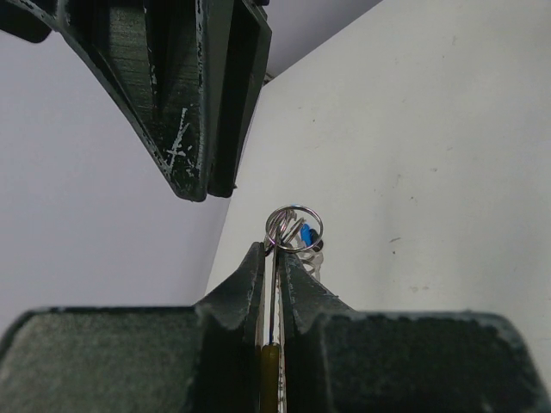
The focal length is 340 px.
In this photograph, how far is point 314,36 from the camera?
807 mm

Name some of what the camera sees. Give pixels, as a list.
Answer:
- silver key [310, 262]
- blue-headed key [307, 238]

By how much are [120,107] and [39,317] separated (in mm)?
113

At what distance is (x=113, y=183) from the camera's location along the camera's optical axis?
0.691 meters

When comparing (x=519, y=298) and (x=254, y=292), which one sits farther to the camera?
(x=519, y=298)

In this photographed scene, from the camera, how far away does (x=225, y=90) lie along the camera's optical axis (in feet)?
0.499

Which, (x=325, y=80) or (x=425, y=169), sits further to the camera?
(x=325, y=80)

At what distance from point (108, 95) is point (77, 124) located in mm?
91

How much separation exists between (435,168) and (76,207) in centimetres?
62.7

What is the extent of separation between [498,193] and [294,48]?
2.210 feet

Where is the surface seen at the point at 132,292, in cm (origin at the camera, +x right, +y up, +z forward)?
(-29.3, -16.9, 68.4)

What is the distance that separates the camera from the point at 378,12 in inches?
24.54

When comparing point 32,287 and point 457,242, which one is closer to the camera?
point 457,242

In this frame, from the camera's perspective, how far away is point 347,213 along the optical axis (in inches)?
19.52

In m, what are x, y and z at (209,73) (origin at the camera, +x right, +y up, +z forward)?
(-0.023, 0.048, 0.119)

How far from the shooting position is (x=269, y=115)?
2.715 ft

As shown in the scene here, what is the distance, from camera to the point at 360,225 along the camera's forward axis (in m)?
0.468

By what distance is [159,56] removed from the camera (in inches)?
4.85
